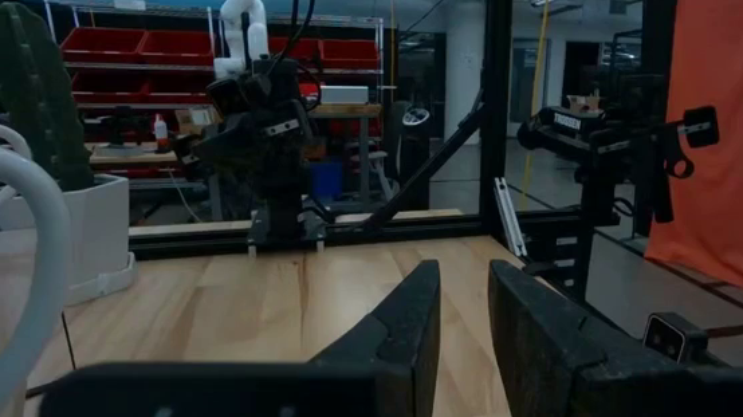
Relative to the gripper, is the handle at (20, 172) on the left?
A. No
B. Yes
B
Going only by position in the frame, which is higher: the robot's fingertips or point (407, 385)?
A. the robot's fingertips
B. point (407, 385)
A
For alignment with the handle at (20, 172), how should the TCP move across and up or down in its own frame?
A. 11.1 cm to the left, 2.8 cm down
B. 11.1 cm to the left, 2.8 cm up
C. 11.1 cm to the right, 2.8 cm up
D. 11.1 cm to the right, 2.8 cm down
B
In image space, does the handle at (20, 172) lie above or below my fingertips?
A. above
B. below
A
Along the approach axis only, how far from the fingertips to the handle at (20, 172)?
0.5 cm.
